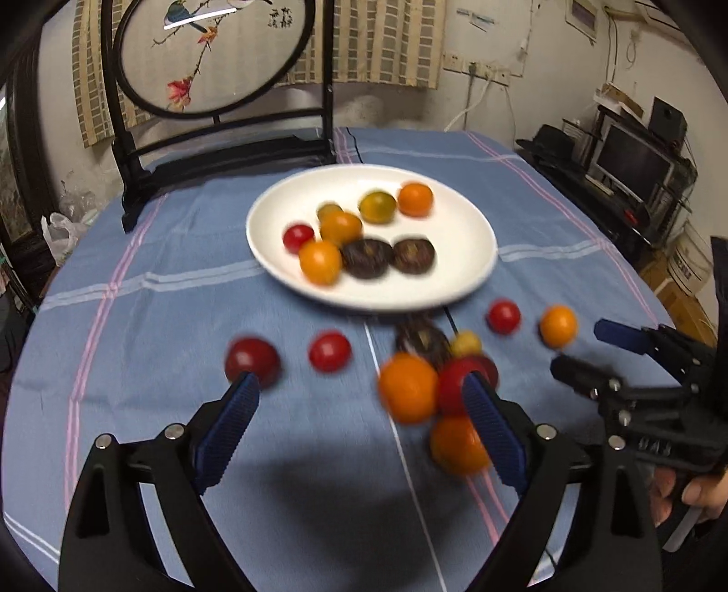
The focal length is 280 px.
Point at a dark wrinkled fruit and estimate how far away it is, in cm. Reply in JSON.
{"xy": [367, 257], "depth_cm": 23.5}
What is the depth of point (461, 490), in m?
0.139
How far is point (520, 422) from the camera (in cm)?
7.2
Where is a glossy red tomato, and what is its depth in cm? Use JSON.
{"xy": [330, 352], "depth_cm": 18.3}
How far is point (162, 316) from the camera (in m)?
0.216
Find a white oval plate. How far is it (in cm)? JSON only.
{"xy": [461, 235], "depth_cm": 30.0}
